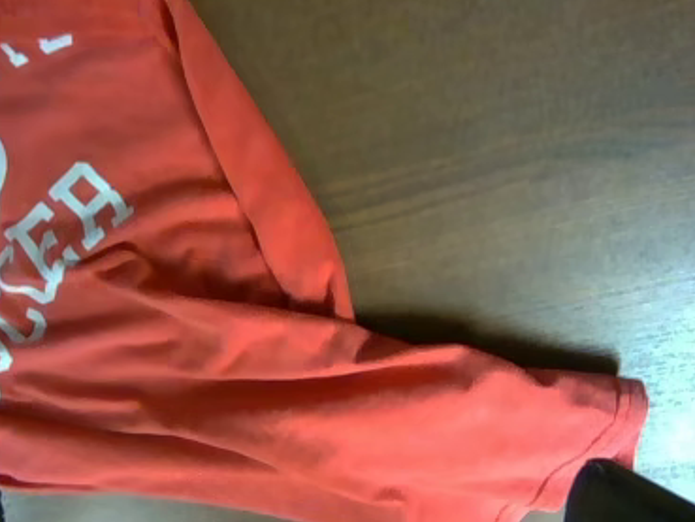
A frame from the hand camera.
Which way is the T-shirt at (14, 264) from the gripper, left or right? left
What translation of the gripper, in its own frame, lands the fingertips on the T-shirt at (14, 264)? left: 6.7 in / down: 3.5 in / forward: 10.8 in
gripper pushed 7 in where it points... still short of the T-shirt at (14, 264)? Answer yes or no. yes
